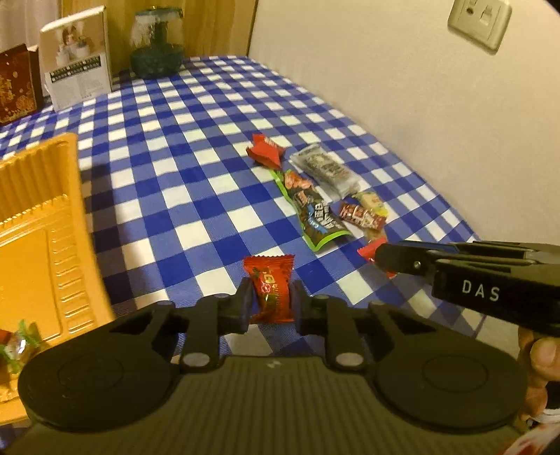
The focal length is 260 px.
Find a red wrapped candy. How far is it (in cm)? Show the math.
Pixel: (271, 288)
Edges: (268, 256), (268, 323)
Apparent size = 323 - 256 = 67 px
Real size: about 4.1 cm
Distance from the camera = focal length * real size / apparent size = 260 * 4.1 / 67 = 15.9 cm
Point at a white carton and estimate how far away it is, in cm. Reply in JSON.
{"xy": [79, 57], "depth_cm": 30.9}
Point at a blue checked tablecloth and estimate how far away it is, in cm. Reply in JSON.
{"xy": [174, 158], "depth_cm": 30.4}
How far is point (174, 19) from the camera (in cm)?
38.8
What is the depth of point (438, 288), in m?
0.109
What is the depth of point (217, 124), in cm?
36.9
